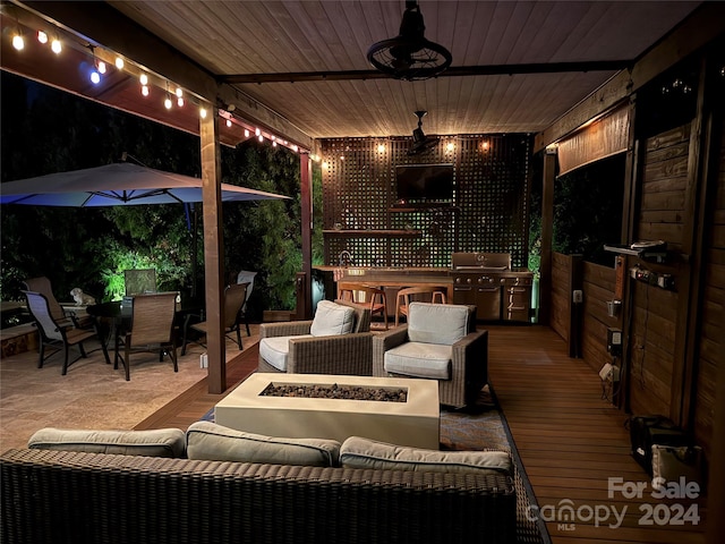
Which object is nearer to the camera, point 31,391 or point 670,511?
point 670,511

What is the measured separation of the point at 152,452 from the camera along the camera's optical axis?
1699 millimetres

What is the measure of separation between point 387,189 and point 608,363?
179 inches

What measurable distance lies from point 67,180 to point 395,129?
4167mm

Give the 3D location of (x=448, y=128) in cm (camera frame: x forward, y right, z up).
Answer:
(679, 123, 205)

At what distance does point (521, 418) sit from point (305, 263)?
4.69 metres

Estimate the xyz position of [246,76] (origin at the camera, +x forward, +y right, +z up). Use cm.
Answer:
(401, -98, 165)

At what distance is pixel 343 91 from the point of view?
4.65 metres

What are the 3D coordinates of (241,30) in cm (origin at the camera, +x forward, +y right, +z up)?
(302, -77, 154)

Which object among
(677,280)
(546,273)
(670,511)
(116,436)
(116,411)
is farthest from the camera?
(546,273)

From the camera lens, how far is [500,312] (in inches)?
277

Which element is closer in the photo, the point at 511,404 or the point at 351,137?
the point at 511,404

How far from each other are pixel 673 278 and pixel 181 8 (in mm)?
3388

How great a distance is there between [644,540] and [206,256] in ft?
11.9

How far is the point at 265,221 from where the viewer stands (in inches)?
315

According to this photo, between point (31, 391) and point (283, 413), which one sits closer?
point (283, 413)

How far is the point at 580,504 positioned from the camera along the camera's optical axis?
2.56m

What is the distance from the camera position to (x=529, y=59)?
3.66m

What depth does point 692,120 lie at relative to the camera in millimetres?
2859

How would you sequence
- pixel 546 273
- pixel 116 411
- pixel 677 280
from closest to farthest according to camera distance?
pixel 677 280 < pixel 116 411 < pixel 546 273

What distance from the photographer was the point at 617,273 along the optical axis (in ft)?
12.8

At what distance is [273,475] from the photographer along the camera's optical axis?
1.53 m

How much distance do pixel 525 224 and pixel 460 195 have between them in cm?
112
